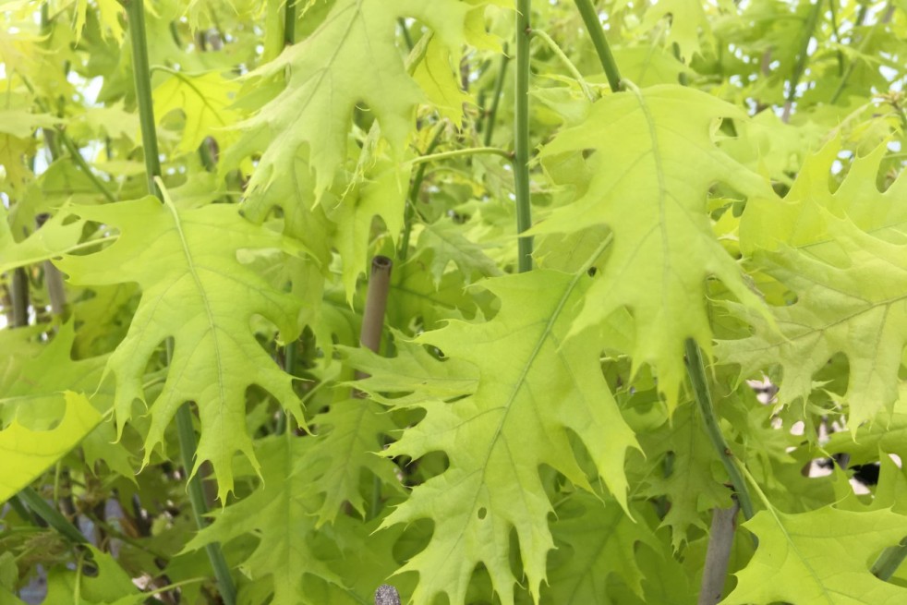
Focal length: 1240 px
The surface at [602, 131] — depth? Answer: Around 23.2 in.
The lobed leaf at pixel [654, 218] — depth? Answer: Around 22.1 in.
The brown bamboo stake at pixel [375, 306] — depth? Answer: Around 32.6 in.
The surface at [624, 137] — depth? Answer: Around 23.1 in.
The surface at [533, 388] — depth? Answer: Around 24.8 in.
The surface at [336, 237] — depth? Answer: Around 29.0 in.
